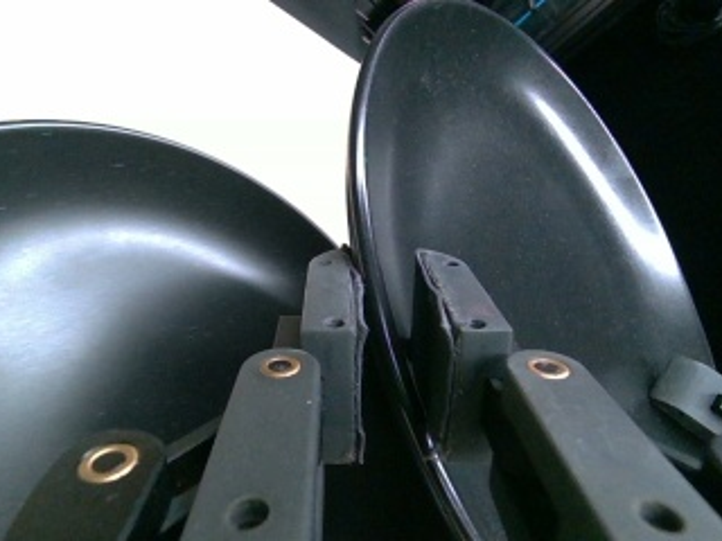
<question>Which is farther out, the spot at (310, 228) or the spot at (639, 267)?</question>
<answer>The spot at (639, 267) sits farther back.</answer>
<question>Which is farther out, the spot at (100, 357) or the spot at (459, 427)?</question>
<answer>The spot at (100, 357) sits farther back.</answer>
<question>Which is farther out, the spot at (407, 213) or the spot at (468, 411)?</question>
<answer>The spot at (407, 213) sits farther back.</answer>
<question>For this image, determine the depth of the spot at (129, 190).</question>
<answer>Approximately 16.7cm.</answer>
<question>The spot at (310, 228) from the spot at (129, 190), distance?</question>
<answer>Around 6.9cm.</answer>
